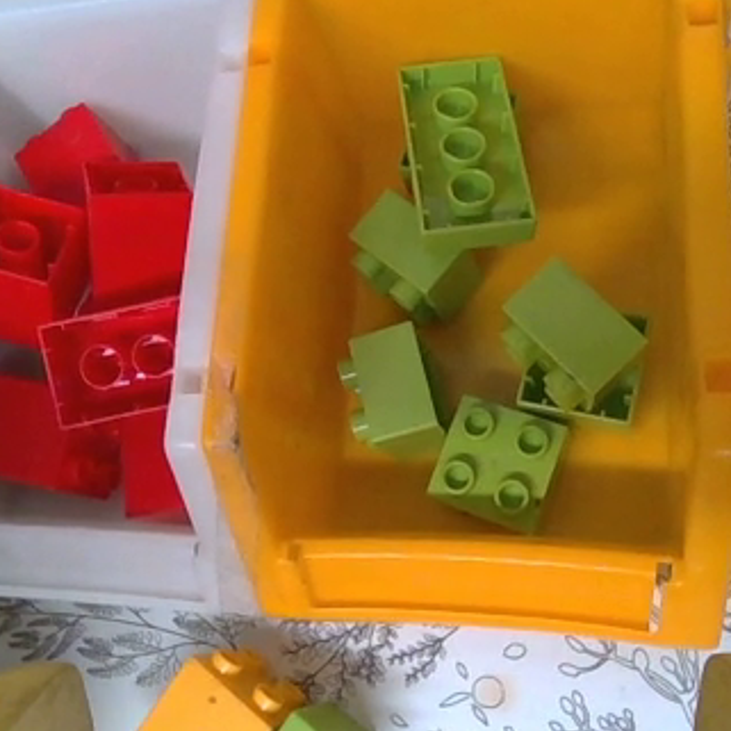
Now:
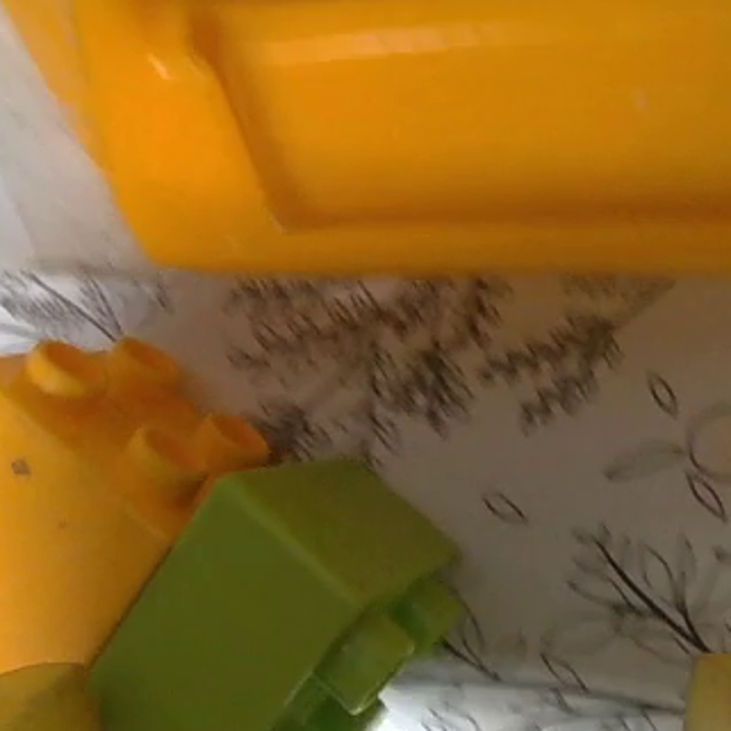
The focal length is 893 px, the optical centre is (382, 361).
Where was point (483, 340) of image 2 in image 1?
[390, 645]
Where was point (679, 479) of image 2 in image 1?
[468, 707]
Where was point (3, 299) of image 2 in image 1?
[176, 619]
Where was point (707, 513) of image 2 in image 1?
[480, 722]
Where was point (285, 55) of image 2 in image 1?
[317, 560]
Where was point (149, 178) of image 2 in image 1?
[272, 592]
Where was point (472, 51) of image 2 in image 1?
[369, 562]
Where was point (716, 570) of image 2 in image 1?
out of view
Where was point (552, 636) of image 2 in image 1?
out of view
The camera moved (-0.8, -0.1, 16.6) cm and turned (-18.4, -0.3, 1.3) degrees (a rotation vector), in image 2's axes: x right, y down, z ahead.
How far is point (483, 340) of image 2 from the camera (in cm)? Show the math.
Same point in image 1: (390, 645)
Lens distortion: small
Without the rotation = (390, 645) rotated by (18.4, 0.3, -1.3) degrees = (397, 349)
Parallax in x = 397 − 483 = -86 px
Pixels from centre = 397 − 382 = 15 px
Depth = (focal length × move right − pixels from centre × move ahead) ÷ parallax = (893 × (-0.8) − 15 × 16.6) ÷ (-86) = (-714.4 − 249) ÷ (-86) = -963.4 ÷ (-86) = 11.2 cm
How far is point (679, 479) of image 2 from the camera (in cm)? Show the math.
Same point in image 1: (468, 707)
Lens distortion: small
Without the rotation = (468, 707) rotated by (18.4, 0.3, -1.3) degrees = (471, 403)
Parallax in x = 471 − 679 = -208 px
Pixels from centre = 471 − 382 = 89 px
Depth = (focal length × move right − pixels from centre × move ahead) ÷ parallax = (893 × (-0.8) − 89 × 16.6) ÷ (-208) = (-714.4 − 1477.4) ÷ (-208) = -2191.8 ÷ (-208) = 10.5 cm
